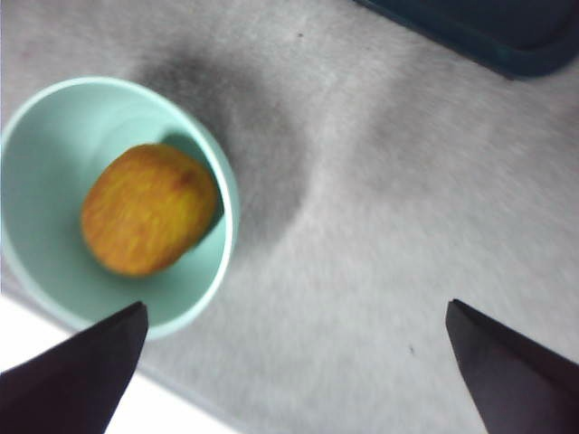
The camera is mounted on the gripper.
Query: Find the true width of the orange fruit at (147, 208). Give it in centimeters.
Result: about 7.1 cm
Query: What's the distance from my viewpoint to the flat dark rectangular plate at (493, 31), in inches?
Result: about 7.5 in
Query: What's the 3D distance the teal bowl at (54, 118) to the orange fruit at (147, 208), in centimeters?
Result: about 6.0 cm
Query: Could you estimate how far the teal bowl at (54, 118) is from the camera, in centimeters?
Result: about 19.3 cm
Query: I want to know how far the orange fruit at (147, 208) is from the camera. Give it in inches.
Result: about 7.6 in
